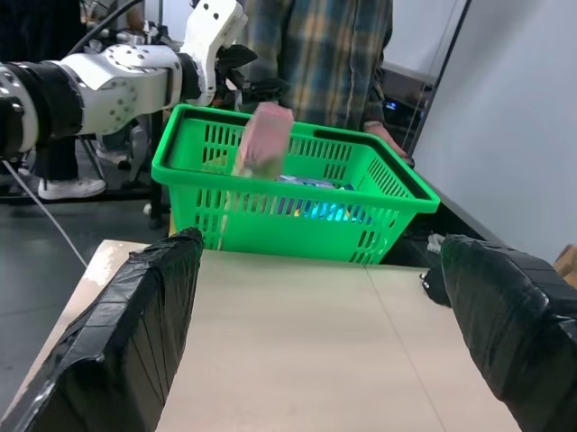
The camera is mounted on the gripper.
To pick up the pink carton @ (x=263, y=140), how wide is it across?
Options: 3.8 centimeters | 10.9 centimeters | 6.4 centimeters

6.4 centimeters

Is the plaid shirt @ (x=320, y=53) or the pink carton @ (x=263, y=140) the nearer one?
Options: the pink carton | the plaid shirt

the pink carton

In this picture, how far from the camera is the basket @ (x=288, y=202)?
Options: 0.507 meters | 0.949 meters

0.507 meters

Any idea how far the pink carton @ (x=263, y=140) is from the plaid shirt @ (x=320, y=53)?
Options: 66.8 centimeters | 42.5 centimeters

42.5 centimeters

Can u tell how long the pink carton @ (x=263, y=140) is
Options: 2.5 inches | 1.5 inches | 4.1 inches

4.1 inches

